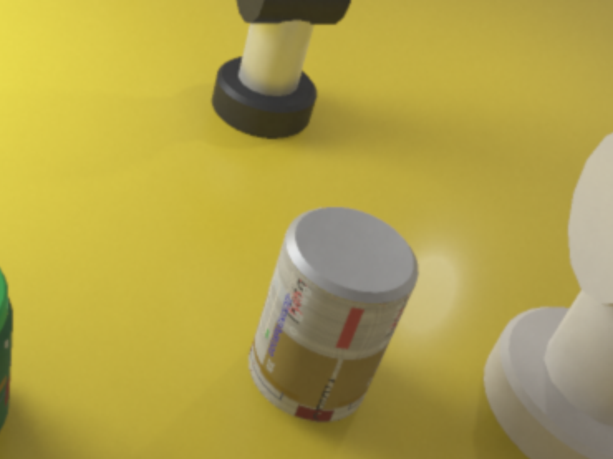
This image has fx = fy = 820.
the can at 330,312 distance to camera	44.3 cm.
foreground pick, point 590,217 vs point 88,231	Point 590,217.
dist the can at 330,312 to point 88,231	21.5 cm.
